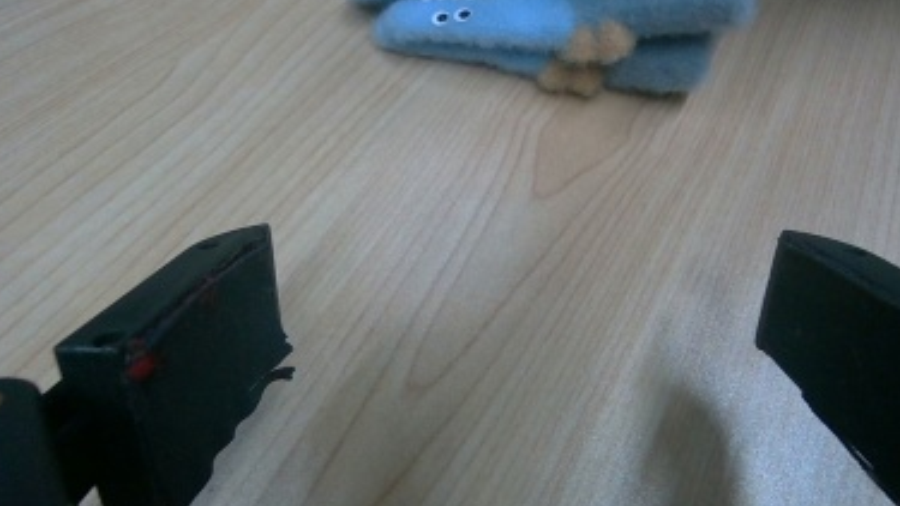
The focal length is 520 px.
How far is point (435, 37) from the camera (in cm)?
16.2
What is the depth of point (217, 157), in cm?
14.9
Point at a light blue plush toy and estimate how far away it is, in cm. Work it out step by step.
Location: (618, 27)
Endpoints: (380, 19), (747, 19)
Size in the image = 747 − 380 = 367 px
Real size ≈ 10.8 cm
Distance from the camera = focal length × real size ÷ size in the image = 520 × 10.8 ÷ 367 = 15.3 cm
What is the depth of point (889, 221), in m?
0.130
